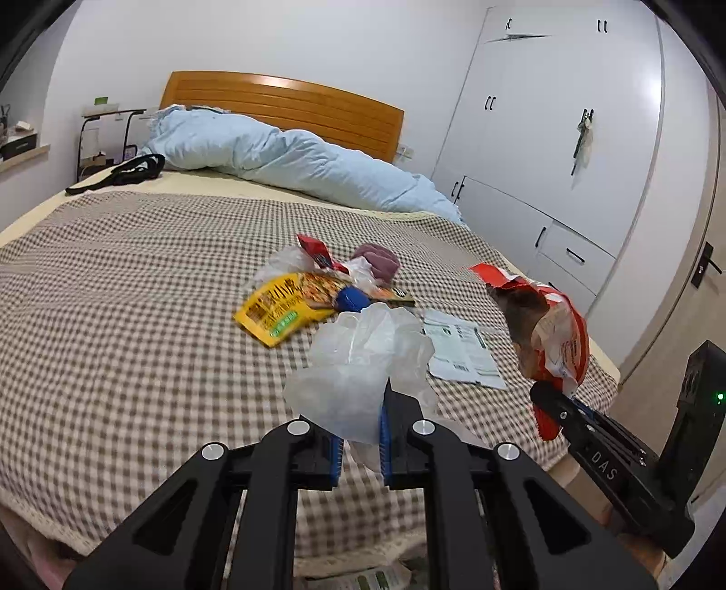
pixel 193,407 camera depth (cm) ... 19.1
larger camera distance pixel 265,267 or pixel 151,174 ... pixel 151,174
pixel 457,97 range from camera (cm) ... 176.5
